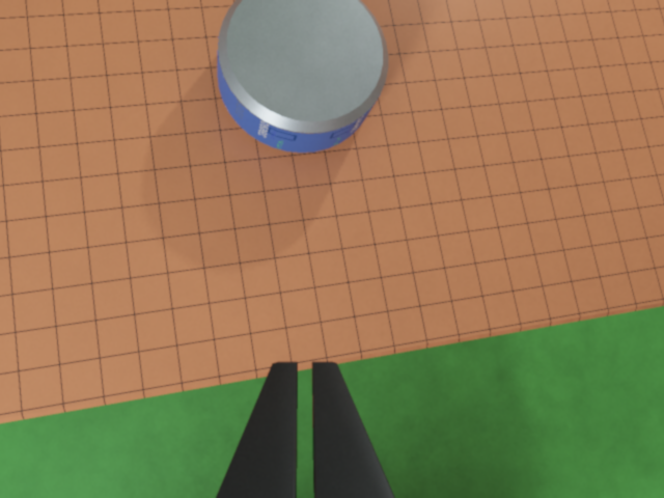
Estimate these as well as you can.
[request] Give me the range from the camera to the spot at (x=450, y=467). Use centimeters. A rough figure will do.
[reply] around 111 centimeters
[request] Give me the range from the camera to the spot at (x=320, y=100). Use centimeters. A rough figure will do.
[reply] around 28 centimeters
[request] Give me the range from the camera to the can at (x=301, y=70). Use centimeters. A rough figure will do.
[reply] around 28 centimeters
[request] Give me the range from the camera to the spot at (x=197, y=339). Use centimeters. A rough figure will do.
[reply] around 28 centimeters
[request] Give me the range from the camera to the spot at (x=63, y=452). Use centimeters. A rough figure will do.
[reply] around 98 centimeters
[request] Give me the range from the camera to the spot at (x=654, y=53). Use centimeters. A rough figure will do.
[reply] around 37 centimeters
